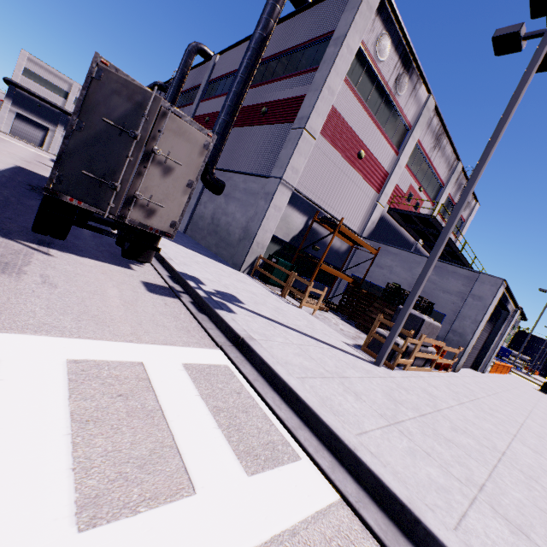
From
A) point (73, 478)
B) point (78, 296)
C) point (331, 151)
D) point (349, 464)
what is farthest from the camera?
point (331, 151)

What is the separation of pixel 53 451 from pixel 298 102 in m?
15.9

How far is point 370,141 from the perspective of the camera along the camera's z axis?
16.0 meters

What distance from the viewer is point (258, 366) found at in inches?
188

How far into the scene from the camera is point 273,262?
12.9m

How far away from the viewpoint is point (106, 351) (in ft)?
11.5

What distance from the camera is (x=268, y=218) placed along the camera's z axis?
43.9 ft

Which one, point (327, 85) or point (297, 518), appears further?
point (327, 85)

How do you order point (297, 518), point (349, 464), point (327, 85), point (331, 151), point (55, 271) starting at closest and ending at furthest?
point (297, 518) < point (349, 464) < point (55, 271) < point (327, 85) < point (331, 151)

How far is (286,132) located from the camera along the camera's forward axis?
1401 cm

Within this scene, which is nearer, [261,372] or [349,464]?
[349,464]

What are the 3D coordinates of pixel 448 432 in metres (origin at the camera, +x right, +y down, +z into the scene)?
(3.39, 3.09, 5.31)

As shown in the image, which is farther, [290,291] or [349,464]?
[290,291]

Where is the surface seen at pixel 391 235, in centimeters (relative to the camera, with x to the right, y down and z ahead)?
(903, -292, 2102)

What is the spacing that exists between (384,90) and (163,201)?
15065mm

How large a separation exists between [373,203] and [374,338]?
39.6 feet

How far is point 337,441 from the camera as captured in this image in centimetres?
349

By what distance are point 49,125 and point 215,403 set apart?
245 ft

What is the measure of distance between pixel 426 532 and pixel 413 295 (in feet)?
19.0

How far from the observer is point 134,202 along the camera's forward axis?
6375 millimetres

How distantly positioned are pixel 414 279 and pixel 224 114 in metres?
14.4

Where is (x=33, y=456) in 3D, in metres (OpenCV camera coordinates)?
(-1.74, 1.33, 1.99)

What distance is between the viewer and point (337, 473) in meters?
3.14
